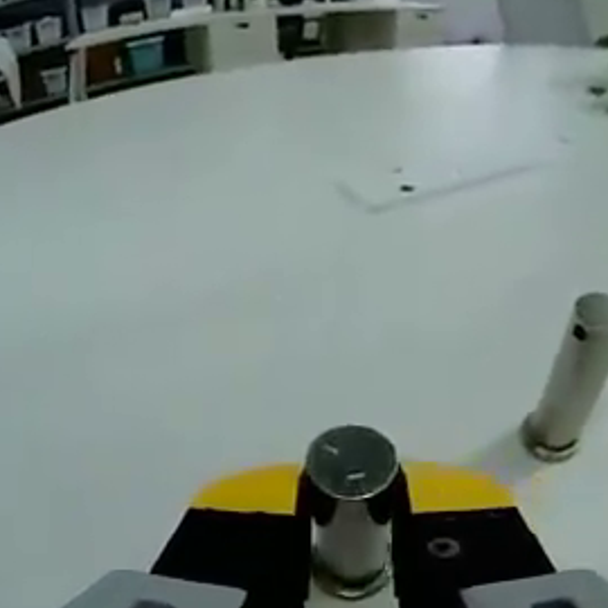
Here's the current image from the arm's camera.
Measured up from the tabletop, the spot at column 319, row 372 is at 0.000 meters.
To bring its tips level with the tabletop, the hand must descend 0.039 meters.
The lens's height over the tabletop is 0.151 meters.
